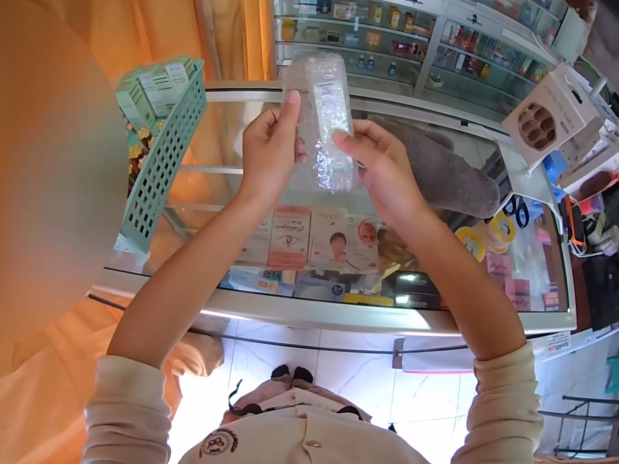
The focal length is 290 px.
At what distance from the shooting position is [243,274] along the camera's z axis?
364 millimetres

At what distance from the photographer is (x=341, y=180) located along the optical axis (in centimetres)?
29.6

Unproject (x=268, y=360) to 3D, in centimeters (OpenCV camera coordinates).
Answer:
(-17.5, 57.7, 118.0)

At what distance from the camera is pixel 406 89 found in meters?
1.70

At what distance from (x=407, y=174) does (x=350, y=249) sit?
0.29 m

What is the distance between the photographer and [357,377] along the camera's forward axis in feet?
3.88

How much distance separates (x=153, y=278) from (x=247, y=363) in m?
1.09

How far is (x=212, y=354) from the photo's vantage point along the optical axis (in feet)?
3.60

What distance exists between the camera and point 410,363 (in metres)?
1.08

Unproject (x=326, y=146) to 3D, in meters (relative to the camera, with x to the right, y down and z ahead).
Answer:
(0.018, -0.087, 0.283)

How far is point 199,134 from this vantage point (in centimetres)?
92.9

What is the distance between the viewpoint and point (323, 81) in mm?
259

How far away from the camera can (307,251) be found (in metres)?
0.52

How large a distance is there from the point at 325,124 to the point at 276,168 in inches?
2.68

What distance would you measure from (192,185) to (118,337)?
791 mm

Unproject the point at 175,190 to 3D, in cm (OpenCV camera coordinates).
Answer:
(-46.1, -15.0, 91.3)

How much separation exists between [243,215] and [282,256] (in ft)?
0.87
